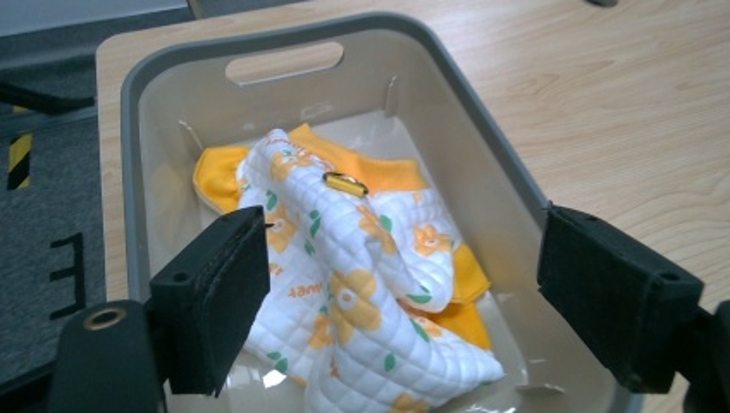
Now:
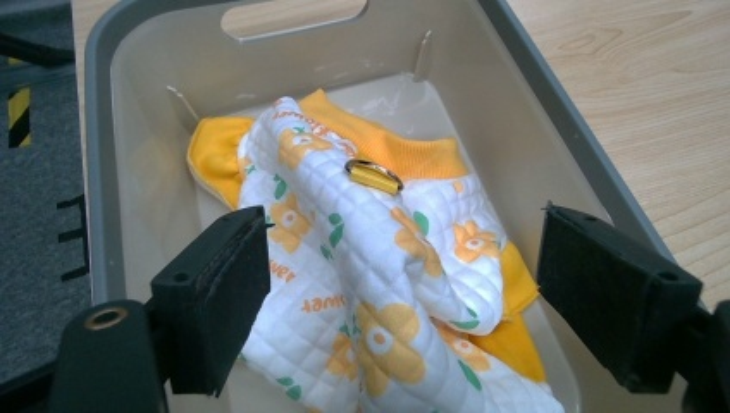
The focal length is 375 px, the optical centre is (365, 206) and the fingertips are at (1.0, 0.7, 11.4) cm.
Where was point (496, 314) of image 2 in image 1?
[447, 293]
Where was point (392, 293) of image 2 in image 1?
[355, 262]
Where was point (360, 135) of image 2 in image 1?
[338, 157]
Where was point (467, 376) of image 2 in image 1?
[417, 330]
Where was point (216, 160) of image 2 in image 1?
[217, 182]
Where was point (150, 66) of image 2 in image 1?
[167, 104]
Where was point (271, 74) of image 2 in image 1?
[264, 112]
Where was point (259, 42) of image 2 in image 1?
[255, 86]
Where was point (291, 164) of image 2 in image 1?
[281, 178]
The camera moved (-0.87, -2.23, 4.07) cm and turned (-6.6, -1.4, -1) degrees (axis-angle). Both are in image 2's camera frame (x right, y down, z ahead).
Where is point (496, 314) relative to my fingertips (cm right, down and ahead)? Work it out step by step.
Match in image 1: (447, 293)
Lens distortion: small
Without the rotation = (447, 293) rotated by (6.6, 1.4, 1) degrees = (454, 250)
Shift in y = 250 - 314 = -64 px
Pixels from centre = 250 - 206 = 44 px
Depth = (focal length * move down - pixels from centre * move ahead) / shift = (375 * (-2.23) - 44 * 4.07) / (-64) = (-836.25 - 179.08) / (-64) = -1015.33 / (-64) = 15.9 cm
Right of the camera = (x - centre x) * depth / focal length = (496 - 365) * 15.9 / 375 = 5.6 cm
Down from the camera = (y - centre y) * depth / focal length = (314 - 206) * 15.9 / 375 = 4.6 cm
From the fingertips = (right, down, depth) - fingertips = (5.6, 4.6, 15.9) - (1.0, 0.7, 11.4) = (4.6, 3.9, 4.5) cm
Would the fingertips close on that exact spot? no
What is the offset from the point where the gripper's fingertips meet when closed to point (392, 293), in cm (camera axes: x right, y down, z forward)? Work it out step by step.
Match in image 1: (355, 262)
Lens distortion: small
Without the rotation = (355, 262) rotated by (6.6, 1.4, 1) degrees = (364, 218)
Shift in y = 218 - 293 = -75 px
Pixels from centre = 218 - 206 = 12 px
Depth = (focal length * move down - pixels from centre * move ahead) / shift = (375 * (-2.23) - 12 * 4.07) / (-75) = (-836.25 - 48.84) / (-75) = -885.09 / (-75) = 11.8 cm
Right of the camera = (x - centre x) * depth / focal length = (392 - 365) * 11.8 / 375 = 0.8 cm
Down from the camera = (y - centre y) * depth / focal length = (293 - 206) * 11.8 / 375 = 2.7 cm
From the fingertips = (right, down, depth) - fingertips = (0.8, 2.7, 11.8) - (1.0, 0.7, 11.4) = (-0.2, 2.0, 0.4) cm
Would the fingertips close on that exact spot? no
